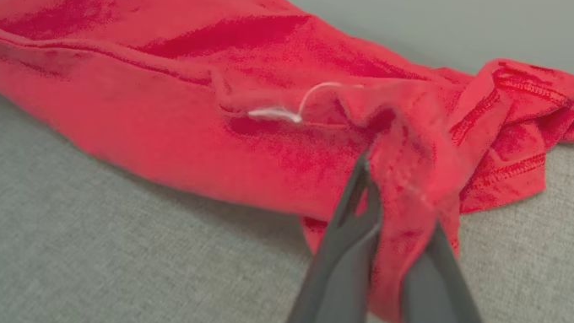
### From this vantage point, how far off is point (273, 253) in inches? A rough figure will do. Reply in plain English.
8 in or so.

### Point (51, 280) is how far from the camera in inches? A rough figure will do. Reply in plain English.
9 in or so.

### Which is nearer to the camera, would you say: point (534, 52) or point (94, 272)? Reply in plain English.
Looks like point (94, 272).

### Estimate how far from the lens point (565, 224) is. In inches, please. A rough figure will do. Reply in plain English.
7 in from the camera.

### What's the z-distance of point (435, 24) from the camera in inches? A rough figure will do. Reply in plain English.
Roughly 17 in.

